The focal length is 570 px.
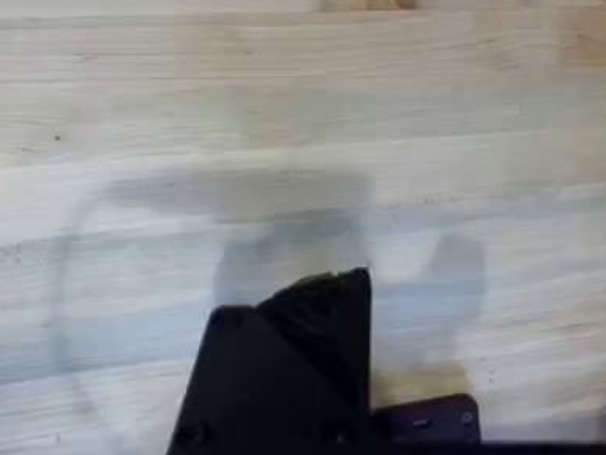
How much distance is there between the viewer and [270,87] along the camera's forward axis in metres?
0.40

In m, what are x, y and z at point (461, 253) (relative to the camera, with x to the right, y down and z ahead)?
(0.120, 0.020, 0.423)

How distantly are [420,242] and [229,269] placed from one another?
139mm

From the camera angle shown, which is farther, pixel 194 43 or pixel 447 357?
pixel 447 357

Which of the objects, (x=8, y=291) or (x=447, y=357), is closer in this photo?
(x=8, y=291)

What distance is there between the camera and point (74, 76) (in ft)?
1.28

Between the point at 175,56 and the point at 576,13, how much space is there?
29.9 cm

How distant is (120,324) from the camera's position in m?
0.40

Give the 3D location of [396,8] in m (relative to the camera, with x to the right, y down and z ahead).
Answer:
(0.068, -0.156, 0.410)

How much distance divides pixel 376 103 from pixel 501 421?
0.859ft

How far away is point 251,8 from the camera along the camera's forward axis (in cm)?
40.0

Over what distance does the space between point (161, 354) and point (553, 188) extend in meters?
0.31

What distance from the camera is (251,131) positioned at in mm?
403

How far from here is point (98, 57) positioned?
39.1 cm

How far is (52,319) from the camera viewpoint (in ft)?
1.29

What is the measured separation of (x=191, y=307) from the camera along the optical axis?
40.3 centimetres

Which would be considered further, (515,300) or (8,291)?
(515,300)

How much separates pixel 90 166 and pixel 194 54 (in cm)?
10.0

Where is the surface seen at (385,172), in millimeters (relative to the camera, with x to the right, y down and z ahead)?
(61, -40, 414)

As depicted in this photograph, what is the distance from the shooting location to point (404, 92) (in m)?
0.41
